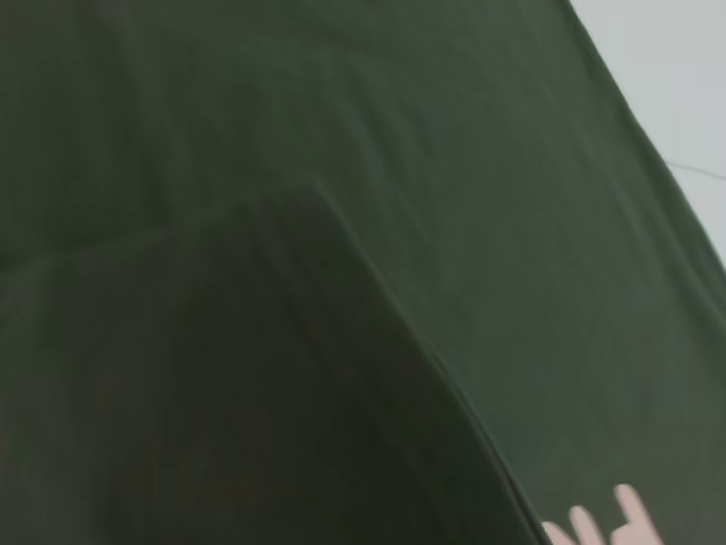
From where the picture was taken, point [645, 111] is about 23.3 inches away.
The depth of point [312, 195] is 12.5 inches.
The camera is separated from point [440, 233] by 14.7 inches.
